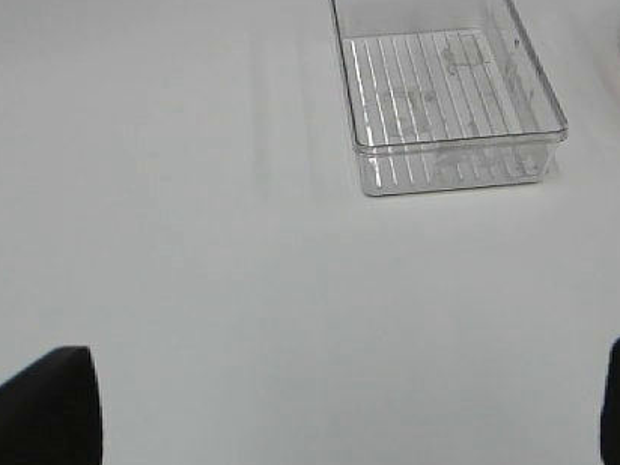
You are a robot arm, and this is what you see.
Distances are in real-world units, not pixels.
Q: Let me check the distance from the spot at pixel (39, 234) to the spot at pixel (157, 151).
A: ~0.094 m
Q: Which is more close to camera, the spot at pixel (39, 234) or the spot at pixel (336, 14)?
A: the spot at pixel (39, 234)
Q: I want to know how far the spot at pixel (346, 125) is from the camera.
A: ~0.524 m
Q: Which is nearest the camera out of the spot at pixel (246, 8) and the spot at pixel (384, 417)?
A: the spot at pixel (384, 417)
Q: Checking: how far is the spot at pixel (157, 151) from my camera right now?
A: ~0.513 m
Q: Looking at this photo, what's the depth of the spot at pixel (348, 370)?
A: ~0.402 m
